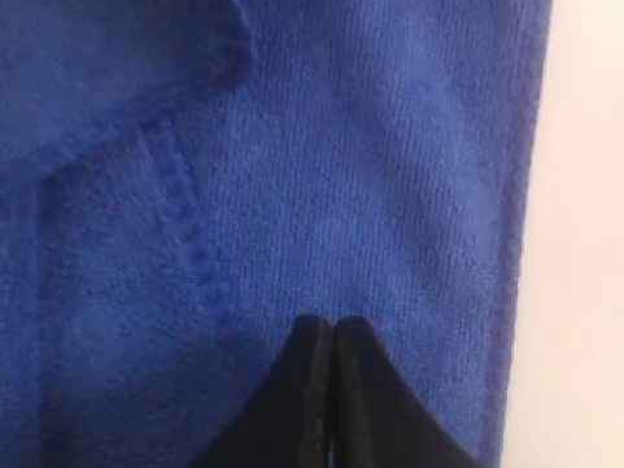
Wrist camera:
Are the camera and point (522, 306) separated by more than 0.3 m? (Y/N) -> N
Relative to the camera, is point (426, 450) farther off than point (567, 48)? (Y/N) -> N
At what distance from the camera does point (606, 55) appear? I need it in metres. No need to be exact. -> 0.13
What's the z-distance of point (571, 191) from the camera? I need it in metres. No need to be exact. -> 0.14
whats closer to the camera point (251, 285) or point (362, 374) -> point (362, 374)
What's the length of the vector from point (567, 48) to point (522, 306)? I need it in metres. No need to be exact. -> 0.06
